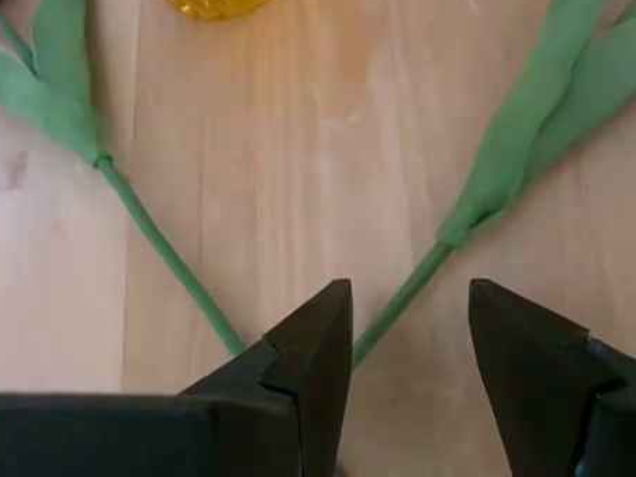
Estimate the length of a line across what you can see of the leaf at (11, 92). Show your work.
Real size ≈ 1.6 cm
Opposite edges: (4, 105), (26, 69)
Size in pixels = √((26 − 4)² + (105 − 69)²) = 42 px
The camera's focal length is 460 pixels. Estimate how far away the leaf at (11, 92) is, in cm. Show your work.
Depth = focal length × real size ÷ size in pixels = 460 × 1.6 ÷ 42 = 17.5 cm
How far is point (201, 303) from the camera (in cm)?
13.8
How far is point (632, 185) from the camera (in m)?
0.119
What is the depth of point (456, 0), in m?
0.144
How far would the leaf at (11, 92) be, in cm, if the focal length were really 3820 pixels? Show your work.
Depth = focal length × real size ÷ size in pixels = 3820 × 1.6 ÷ 42 = 145.5 cm
